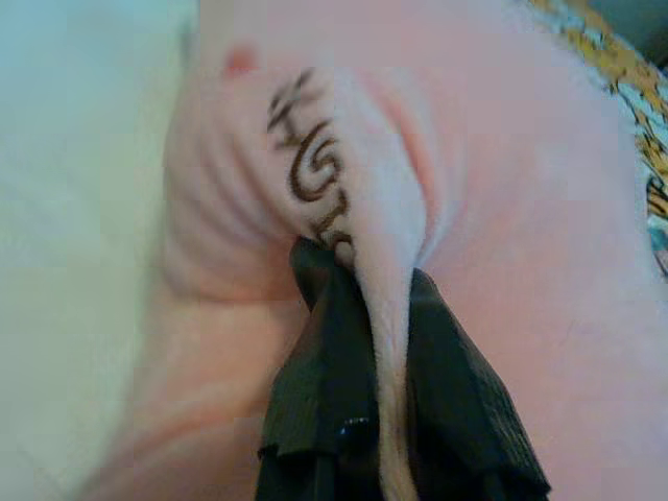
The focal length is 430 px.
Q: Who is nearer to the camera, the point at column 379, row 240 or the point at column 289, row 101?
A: the point at column 379, row 240
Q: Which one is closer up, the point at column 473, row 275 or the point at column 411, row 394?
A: the point at column 411, row 394
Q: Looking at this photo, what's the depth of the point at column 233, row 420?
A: 10.7 centimetres
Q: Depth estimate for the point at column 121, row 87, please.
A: 25.6 centimetres
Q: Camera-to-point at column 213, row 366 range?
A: 12.1 centimetres
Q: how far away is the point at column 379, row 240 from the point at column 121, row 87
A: 24.4 centimetres
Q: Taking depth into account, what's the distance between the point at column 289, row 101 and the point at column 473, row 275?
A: 6.5 centimetres
